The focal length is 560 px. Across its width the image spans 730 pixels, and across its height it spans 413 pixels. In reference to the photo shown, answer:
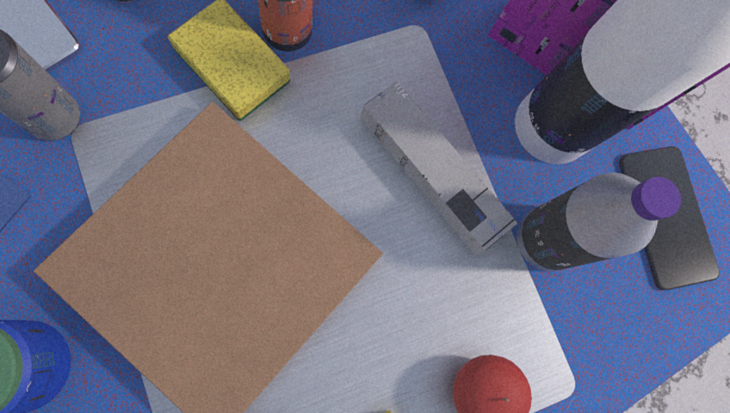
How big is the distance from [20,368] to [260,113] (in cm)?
31.4

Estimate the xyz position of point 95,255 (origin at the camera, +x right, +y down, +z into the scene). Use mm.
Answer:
(-248, 45, 517)

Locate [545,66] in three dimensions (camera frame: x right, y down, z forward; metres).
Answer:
(0.200, -0.155, 0.623)

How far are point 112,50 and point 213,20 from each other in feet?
0.375

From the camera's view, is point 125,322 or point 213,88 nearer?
point 125,322

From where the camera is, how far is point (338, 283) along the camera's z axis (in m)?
0.534

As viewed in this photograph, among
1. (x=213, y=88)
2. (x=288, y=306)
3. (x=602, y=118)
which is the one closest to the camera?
(x=602, y=118)

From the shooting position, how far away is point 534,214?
0.557 meters

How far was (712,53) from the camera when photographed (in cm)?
37.8

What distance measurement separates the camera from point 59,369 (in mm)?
494

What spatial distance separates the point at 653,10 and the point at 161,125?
0.452 metres

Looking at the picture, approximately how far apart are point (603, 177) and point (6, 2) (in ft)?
1.984

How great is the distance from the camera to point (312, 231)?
0.542 m

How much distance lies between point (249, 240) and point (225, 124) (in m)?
0.119

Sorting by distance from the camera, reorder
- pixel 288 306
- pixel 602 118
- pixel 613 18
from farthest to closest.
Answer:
pixel 288 306 → pixel 602 118 → pixel 613 18

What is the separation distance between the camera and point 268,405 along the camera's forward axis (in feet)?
1.742

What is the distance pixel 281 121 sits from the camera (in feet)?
1.940

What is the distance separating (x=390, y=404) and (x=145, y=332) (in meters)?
0.238

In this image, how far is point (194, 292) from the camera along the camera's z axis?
519mm

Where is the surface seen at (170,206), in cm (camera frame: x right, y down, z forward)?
(-18.5, 0.0, 53.4)

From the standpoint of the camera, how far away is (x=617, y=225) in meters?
0.433

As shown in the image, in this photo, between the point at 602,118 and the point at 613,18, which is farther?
the point at 602,118

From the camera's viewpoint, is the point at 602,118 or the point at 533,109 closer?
the point at 602,118
